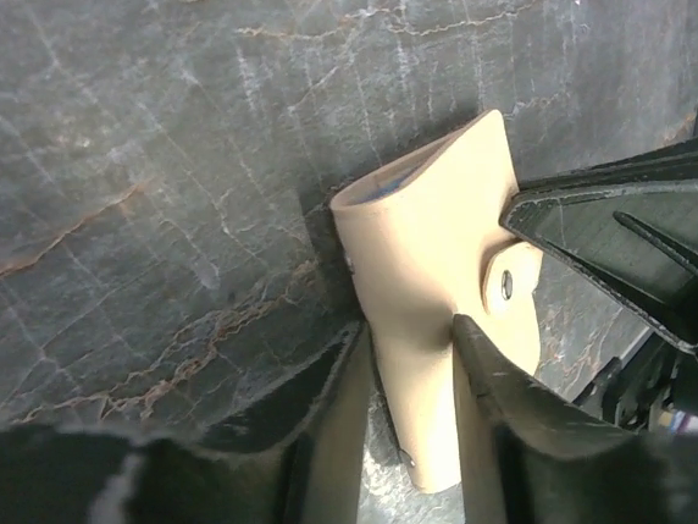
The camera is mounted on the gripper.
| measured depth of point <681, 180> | 0.15 meters |
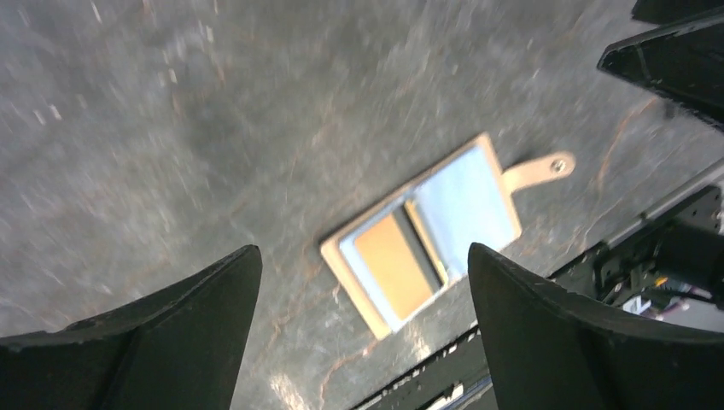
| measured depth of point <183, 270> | 0.24 meters |
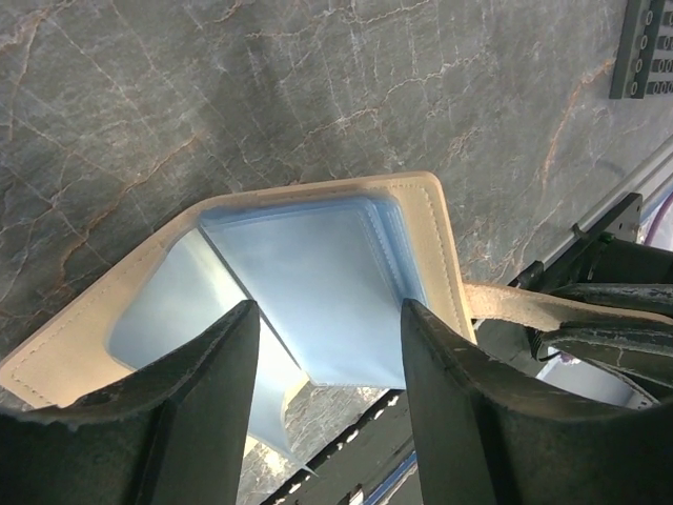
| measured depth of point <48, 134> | 0.12 meters |
